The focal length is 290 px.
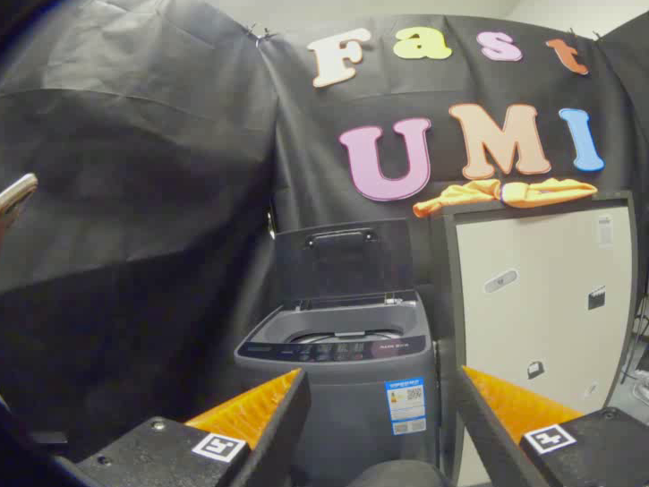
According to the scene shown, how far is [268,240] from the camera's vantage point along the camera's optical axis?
38.00 inches

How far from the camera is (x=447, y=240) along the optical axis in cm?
36.3

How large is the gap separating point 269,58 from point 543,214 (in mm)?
1175

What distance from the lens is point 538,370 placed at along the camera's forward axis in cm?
33.0

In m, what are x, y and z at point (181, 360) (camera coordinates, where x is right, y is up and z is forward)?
(-0.353, -0.302, 0.584)

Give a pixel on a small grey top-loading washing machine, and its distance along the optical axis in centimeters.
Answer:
(346, 368), 42.9 centimeters

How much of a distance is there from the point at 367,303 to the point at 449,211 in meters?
0.398

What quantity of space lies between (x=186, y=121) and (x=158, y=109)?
97mm

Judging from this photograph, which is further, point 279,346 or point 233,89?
point 233,89

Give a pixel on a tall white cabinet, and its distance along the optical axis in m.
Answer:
(542,305), 0.330 m

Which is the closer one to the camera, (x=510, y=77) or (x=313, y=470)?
(x=313, y=470)

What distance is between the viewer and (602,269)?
301mm

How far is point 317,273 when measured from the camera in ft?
2.426

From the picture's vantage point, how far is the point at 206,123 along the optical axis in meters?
0.670

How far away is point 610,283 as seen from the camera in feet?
0.979

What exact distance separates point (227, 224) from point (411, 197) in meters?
0.565

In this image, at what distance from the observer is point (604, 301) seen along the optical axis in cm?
30.2

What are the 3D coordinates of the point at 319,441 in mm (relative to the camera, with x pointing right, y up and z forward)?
(-34, -432, 443)

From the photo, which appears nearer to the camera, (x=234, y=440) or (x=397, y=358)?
(x=234, y=440)
